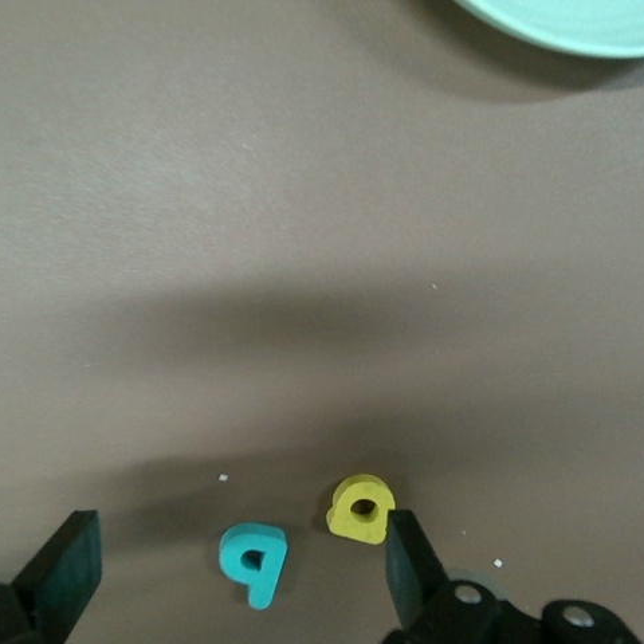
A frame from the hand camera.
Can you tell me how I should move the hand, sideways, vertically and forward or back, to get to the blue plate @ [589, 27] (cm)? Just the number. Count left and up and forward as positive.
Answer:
(-12.4, +16.8, +3.8)
